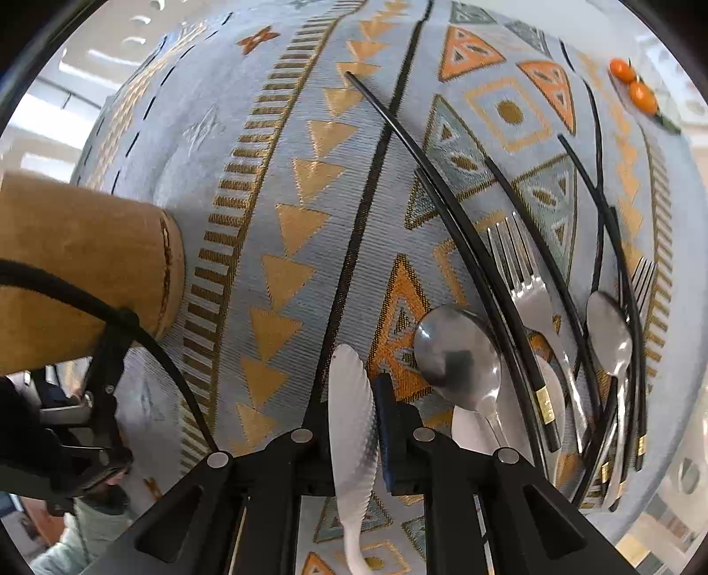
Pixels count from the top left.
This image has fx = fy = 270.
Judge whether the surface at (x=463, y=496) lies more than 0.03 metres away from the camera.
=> Yep.
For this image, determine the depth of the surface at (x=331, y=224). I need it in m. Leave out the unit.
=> 0.124
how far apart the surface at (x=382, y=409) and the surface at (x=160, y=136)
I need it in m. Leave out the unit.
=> 0.249
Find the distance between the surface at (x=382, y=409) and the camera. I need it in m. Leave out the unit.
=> 0.094
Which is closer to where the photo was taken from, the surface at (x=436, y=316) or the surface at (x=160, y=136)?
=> surface at (x=436, y=316)
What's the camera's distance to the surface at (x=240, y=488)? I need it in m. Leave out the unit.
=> 0.062
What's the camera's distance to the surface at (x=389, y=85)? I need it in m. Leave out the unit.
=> 0.114
